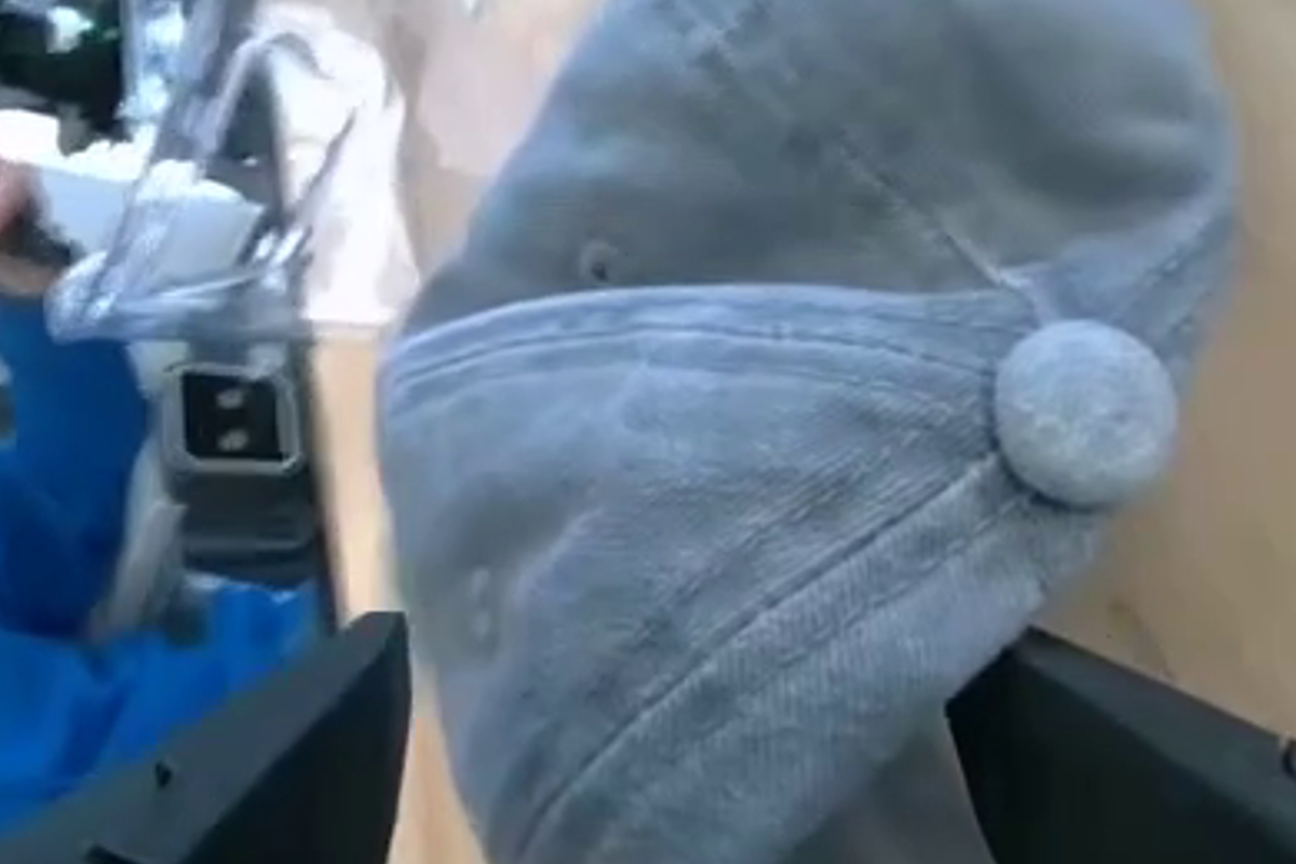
- Does the top button have a width larger than 28 mm?
(A) Yes
(B) No
- (B)
- how far is it the dark grey cloth cap at column 785, row 370 to the top button at column 1088, row 403
(A) 53 mm
(B) 27 mm
(C) 103 mm
- (B)
- Depth of the top button from the viewer?
(A) 47 mm
(B) 96 mm
- (B)
